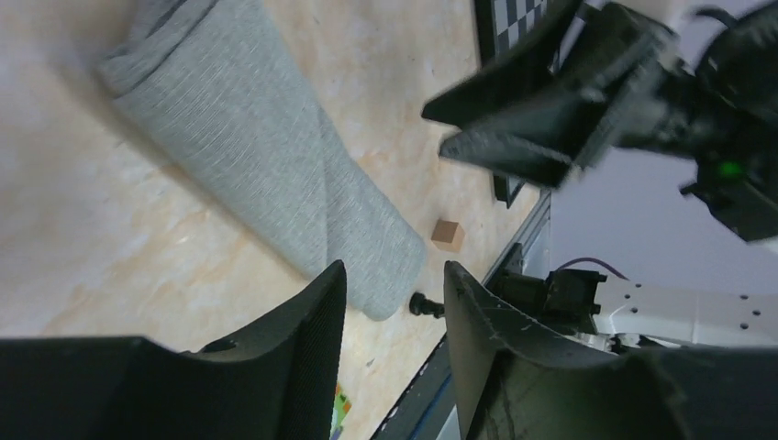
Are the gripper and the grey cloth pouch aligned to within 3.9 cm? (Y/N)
N
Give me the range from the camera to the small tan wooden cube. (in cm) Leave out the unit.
42.0
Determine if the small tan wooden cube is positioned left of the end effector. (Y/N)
N
